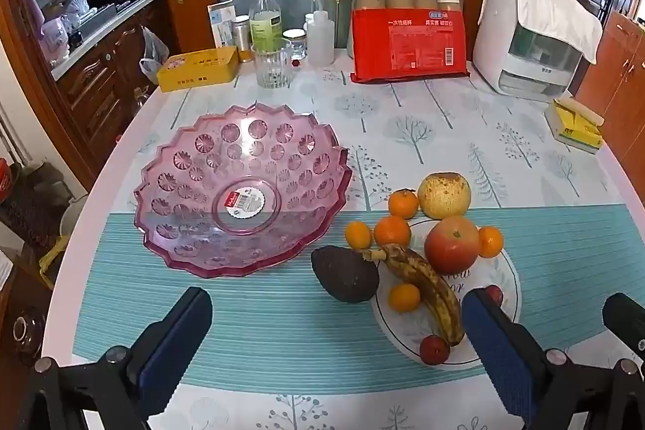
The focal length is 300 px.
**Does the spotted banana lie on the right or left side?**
right

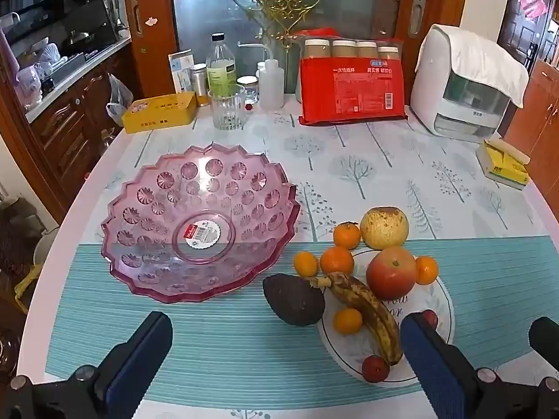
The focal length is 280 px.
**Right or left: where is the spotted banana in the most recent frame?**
right

